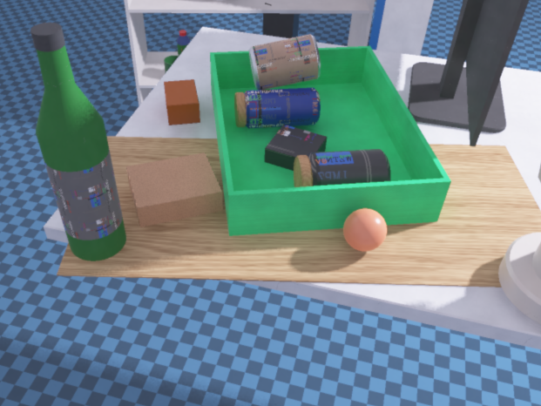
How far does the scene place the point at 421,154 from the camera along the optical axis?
82.0cm

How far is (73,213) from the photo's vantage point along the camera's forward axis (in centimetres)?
65.4

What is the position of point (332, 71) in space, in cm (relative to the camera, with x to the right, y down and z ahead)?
(11.7, -25.1, 105.5)

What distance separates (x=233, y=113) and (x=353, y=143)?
0.722 ft

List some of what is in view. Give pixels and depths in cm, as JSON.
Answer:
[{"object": "jar", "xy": [277, 107], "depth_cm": 91.1}, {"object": "monitor", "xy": [478, 48], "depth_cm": 88.5}, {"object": "bottle", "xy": [76, 154], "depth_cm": 59.7}, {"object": "can", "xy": [285, 62], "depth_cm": 90.2}]

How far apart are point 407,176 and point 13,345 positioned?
4.444 feet

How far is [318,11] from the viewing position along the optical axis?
6.691 ft

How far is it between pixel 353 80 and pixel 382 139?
192 mm

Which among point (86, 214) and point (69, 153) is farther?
point (86, 214)

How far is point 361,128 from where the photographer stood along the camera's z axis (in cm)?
96.2

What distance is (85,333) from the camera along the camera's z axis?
168.3 cm

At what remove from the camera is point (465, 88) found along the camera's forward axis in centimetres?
106.9

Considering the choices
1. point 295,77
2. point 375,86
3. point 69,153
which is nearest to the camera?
point 69,153

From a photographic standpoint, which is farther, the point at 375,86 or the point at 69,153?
the point at 375,86

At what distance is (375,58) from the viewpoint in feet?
3.288

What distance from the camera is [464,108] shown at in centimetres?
101.4

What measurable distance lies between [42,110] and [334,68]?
0.615 meters

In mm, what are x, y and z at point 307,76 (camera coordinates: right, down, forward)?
(61, -212, 923)
